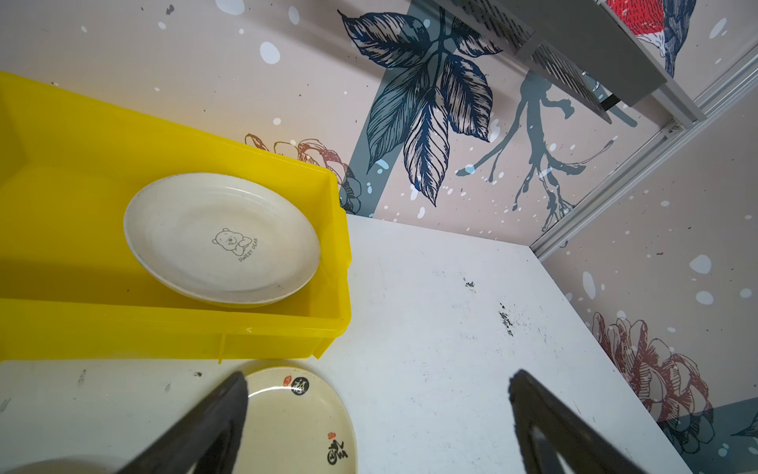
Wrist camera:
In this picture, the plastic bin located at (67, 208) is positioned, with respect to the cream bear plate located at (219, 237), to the left.
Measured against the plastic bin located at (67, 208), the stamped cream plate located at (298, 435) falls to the right in the image.
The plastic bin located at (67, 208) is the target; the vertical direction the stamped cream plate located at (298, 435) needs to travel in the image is up.
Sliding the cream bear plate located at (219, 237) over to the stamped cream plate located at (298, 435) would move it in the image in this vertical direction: down.
